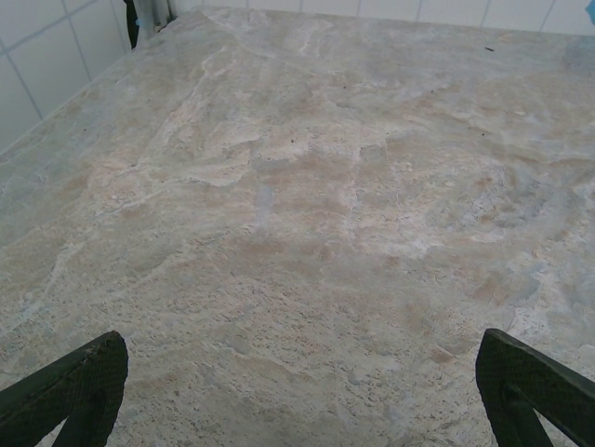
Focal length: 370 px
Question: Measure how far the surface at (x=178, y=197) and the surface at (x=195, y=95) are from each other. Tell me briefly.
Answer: Best guess: 125 millimeters.

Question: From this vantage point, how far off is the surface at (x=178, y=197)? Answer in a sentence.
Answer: The camera is 208 millimeters from the surface at (x=178, y=197).

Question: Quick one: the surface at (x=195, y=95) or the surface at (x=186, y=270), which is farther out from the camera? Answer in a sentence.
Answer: The surface at (x=195, y=95) lies farther out.

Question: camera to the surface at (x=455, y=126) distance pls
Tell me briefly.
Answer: Looks like 269 millimeters.

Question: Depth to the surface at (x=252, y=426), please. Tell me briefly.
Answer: Maybe 126 millimeters.

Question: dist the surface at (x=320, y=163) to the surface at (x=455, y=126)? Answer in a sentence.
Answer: I get 114 millimeters.

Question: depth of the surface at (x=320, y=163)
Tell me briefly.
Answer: Roughly 234 millimeters.

